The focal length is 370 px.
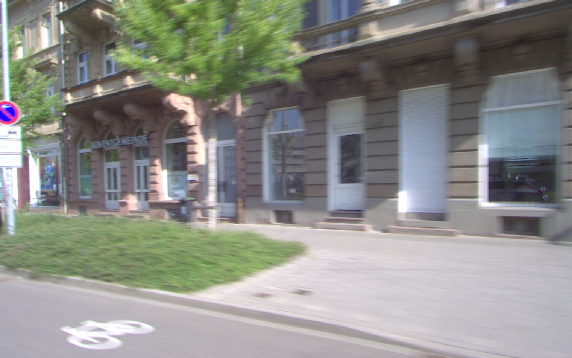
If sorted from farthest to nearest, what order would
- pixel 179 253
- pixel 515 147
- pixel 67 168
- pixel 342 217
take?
pixel 67 168
pixel 342 217
pixel 515 147
pixel 179 253

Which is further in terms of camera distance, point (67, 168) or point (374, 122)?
point (67, 168)

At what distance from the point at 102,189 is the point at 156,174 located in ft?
14.0

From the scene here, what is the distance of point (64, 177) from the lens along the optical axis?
63.7 ft

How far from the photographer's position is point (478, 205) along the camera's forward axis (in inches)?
372

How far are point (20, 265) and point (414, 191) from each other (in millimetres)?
9608

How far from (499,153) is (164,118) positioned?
39.9ft

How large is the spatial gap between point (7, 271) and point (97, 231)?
5.98 ft

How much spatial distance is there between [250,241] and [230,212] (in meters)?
6.62

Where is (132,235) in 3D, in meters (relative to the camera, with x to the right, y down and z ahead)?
(-2.97, 1.06, 6.98)

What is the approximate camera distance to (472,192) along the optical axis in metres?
9.52

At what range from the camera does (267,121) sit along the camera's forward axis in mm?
12932

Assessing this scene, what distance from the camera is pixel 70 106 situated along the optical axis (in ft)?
54.1

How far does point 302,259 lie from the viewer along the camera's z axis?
747 centimetres

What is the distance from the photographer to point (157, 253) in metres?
6.19

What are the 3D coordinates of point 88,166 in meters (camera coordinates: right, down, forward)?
(-10.79, -0.63, 19.75)

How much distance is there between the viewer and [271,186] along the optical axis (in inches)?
525

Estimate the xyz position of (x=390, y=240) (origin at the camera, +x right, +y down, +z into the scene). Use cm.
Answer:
(267, 150, 947)

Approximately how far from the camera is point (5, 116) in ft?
29.7

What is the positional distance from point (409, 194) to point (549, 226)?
10.7 ft

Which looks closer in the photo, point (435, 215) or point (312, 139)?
point (435, 215)

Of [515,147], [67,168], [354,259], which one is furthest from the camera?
[67,168]

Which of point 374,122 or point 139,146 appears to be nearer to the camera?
point 374,122
